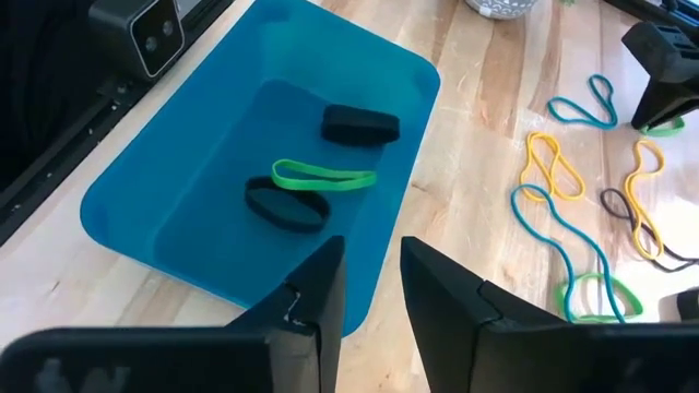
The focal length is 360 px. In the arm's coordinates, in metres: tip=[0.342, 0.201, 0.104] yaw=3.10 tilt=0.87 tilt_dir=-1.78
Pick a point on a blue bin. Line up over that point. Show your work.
Blue bin: pixel (295, 61)
Spot straight below the gripper: (326, 318)
Gap right in the image ≈ -0.033 m
Gap up in the image ≈ 0.179 m
Image right, in the arm's axes = (cos(yaw), sin(yaw)) = (cos(3.10), sin(3.10)) = (-0.999, 0.042)
Image up, in the arm's axes = (-sin(yaw), cos(yaw)) = (-0.042, -0.999)
Move = gap right × image right + gap up × image up = -0.033 × (-0.999, 0.042) + 0.179 × (-0.042, -0.999) = (0.025, -0.180) m
Target = tip + move = (0.342, 0.201) + (0.025, -0.180) = (0.367, 0.021) m
Length of the move = √(0.025² + (-0.180)²) = 0.182 m
Already lined up (within 0.02 m)? 0.182 ≥ 0.02, so no
